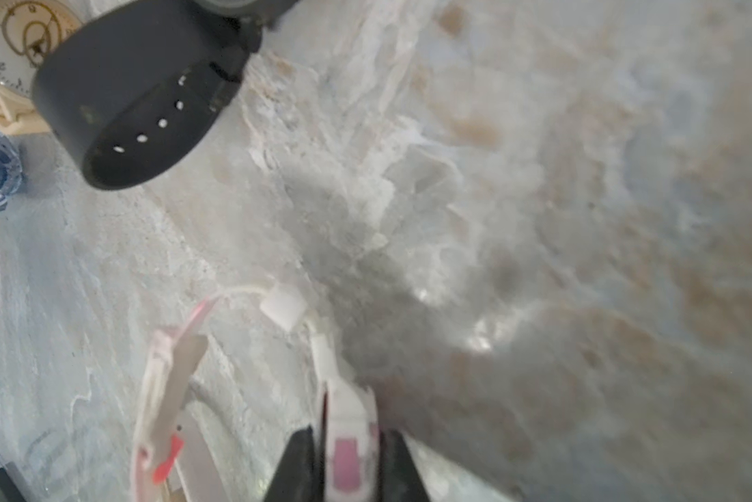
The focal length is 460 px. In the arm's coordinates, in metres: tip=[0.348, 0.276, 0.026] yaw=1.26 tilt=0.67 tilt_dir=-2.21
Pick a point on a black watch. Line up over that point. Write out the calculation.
Black watch: pixel (136, 84)
Going straight down, the gripper lands at: (389, 422)
Offset right in the picture ≈ -0.040 m
Offset up in the picture ≈ 0.069 m
Picture right, in the arm's axes = (cos(yaw), sin(yaw)) = (cos(1.26), sin(1.26)) = (0.306, 0.952)
Picture up, in the arm's axes = (-sin(yaw), cos(yaw)) = (-0.952, 0.306)
Move = offset right * picture right + offset up * picture up = -0.040 * (0.306, 0.952) + 0.069 * (-0.952, 0.306) = (-0.078, -0.017) m
Target = tip + move = (0.348, 0.276) + (-0.078, -0.017) = (0.270, 0.259) m
Distance to move = sqrt((-0.078)^2 + (-0.017)^2) = 0.080 m
Lined up already (within 0.02 m)? 0.080 >= 0.02, so no
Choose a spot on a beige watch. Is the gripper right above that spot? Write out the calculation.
Beige watch: pixel (18, 18)
Going straight down, the gripper lands at: (389, 422)
Offset right in the picture ≈ -0.111 m
Offset up in the picture ≈ 0.084 m
Picture right, in the arm's axes = (cos(yaw), sin(yaw)) = (cos(1.26), sin(1.26)) = (0.306, 0.952)
Picture up, in the arm's axes = (-sin(yaw), cos(yaw)) = (-0.952, 0.306)
Move = offset right * picture right + offset up * picture up = -0.111 * (0.306, 0.952) + 0.084 * (-0.952, 0.306) = (-0.114, -0.080) m
Target = tip + move = (0.348, 0.276) + (-0.114, -0.080) = (0.234, 0.196) m
Distance to move = sqrt((-0.114)^2 + (-0.080)^2) = 0.139 m
Lined up (within 0.02 m)? 0.139 >= 0.02, so no
